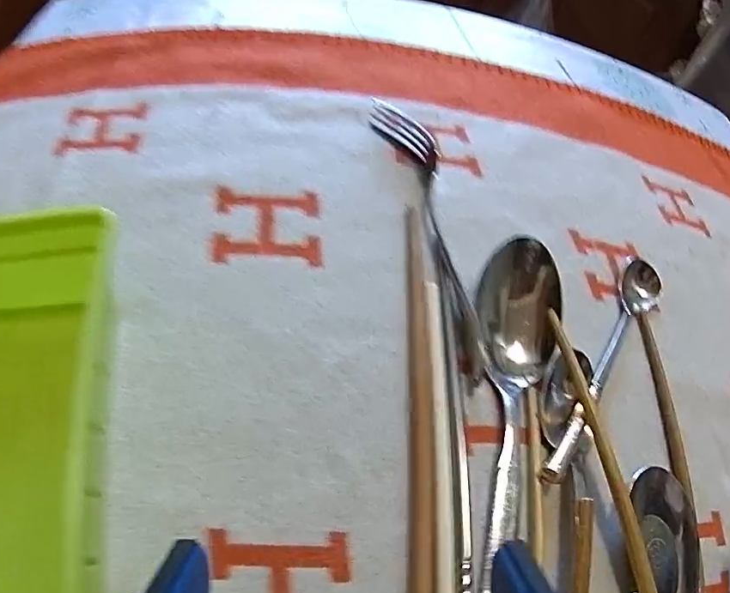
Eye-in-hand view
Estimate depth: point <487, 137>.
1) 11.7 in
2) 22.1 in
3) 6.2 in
1)
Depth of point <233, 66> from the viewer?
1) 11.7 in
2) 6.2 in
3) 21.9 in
1)
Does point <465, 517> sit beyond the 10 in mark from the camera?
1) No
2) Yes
1)
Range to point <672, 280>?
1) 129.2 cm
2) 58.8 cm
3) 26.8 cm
3)
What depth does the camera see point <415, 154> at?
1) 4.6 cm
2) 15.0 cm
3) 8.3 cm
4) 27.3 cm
4)
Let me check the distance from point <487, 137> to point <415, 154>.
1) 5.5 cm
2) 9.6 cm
1)
